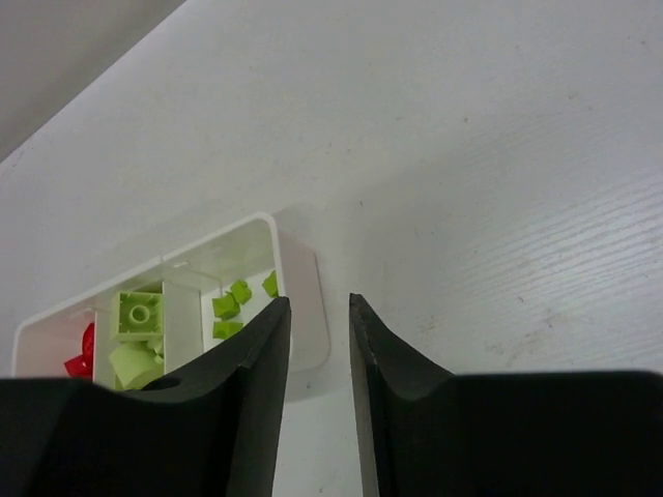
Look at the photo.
> Compare the depth of the spot at pixel (x=138, y=236) and the green legos at pixel (x=228, y=307); which is closer to the camera?
The green legos at pixel (x=228, y=307)
> Which sits further from the lens, the spot at pixel (x=400, y=137) or the spot at pixel (x=600, y=178)?
The spot at pixel (x=400, y=137)
> the camera and the spot at pixel (x=534, y=199) less than 9.5 cm apart?
No
> What's farther from the viewpoint: the spot at pixel (x=104, y=246) or the spot at pixel (x=547, y=99)?
The spot at pixel (x=104, y=246)
> If I'm looking through this camera, how far away is the spot at pixel (x=44, y=270)?
49.1 cm
> how far apart the green legos at pixel (x=228, y=307) and the spot at pixel (x=104, y=246)
21.5 cm
